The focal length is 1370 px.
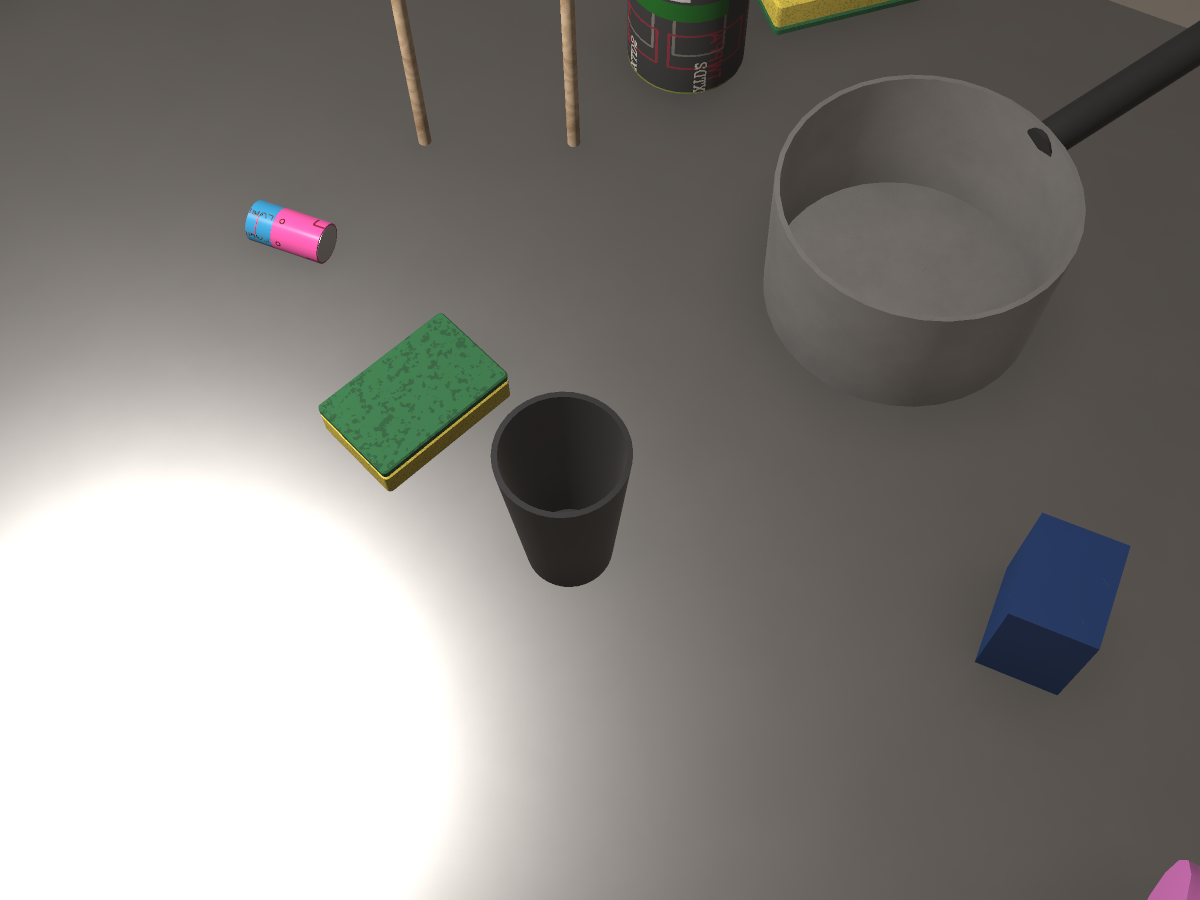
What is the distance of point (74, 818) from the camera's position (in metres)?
0.698

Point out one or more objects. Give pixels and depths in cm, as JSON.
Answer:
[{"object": "cup", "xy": [564, 475], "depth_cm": 74.0}, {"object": "pot", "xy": [932, 226], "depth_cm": 85.7}]

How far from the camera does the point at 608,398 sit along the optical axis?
0.807m

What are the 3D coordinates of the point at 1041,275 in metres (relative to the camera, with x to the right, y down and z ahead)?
(0.262, -0.103, 0.813)

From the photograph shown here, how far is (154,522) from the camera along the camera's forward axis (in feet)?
2.540

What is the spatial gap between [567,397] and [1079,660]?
0.283m

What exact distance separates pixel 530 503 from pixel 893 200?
31.6 centimetres

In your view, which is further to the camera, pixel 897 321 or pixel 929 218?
pixel 929 218

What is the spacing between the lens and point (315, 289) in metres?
0.846

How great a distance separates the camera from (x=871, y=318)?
2.396 ft

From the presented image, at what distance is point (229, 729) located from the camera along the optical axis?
0.718 metres

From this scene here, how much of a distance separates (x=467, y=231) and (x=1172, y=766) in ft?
1.667

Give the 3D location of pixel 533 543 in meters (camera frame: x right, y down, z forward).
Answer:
(-0.034, 0.048, 0.698)

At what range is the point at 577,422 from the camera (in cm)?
69.6

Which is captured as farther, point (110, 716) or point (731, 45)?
point (731, 45)

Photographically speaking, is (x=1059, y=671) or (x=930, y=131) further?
(x=930, y=131)

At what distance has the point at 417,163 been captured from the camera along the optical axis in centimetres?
89.1

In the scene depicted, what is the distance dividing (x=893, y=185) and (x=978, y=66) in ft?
0.405
